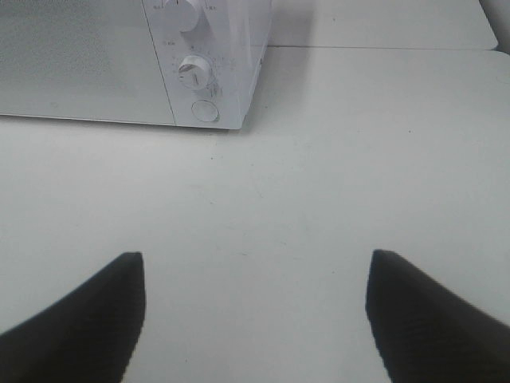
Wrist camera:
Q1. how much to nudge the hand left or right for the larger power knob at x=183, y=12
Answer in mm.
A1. About 64 millimetres to the left.

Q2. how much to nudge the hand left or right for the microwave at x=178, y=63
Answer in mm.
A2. About 82 millimetres to the left.

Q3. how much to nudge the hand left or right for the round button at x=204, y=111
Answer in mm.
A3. About 57 millimetres to the left.

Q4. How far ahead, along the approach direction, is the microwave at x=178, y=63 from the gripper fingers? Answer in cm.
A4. 38.4 centimetres ahead.

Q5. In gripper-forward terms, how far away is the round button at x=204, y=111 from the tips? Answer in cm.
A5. The round button at x=204, y=111 is 41.1 centimetres ahead.

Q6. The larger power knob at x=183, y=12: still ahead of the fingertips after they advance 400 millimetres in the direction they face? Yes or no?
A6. no

